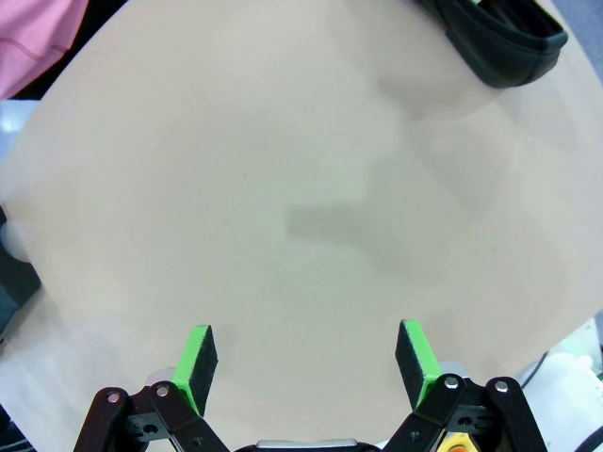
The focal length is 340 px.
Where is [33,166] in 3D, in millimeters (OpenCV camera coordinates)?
(-359, -90, 351)

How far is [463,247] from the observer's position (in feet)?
0.97

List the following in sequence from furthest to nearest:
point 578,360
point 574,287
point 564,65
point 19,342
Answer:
point 19,342 → point 578,360 → point 574,287 → point 564,65

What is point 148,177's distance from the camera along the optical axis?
328mm

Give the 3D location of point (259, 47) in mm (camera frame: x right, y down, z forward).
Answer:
(-39, -174, 286)

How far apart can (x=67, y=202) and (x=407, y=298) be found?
0.41m

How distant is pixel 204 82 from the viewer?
0.30 m

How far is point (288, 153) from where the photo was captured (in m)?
0.30

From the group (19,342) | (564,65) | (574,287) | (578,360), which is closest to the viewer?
(564,65)

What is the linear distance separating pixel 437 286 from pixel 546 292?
5.08 inches

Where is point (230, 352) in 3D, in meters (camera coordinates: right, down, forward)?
(-0.078, 0.131, 0.355)

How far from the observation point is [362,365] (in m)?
0.34

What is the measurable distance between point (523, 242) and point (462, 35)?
0.658ft

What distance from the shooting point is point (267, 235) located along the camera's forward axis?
1.054 ft

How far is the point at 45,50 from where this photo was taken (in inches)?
14.25

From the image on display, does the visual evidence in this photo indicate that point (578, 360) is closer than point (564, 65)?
No

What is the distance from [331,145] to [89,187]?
0.28 meters

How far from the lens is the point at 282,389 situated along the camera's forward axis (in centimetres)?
35.5

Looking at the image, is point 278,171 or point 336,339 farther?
point 336,339

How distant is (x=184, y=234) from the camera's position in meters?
0.33

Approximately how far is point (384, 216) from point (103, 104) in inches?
12.80

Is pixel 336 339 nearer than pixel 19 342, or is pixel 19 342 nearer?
pixel 336 339

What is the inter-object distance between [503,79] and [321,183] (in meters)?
0.19
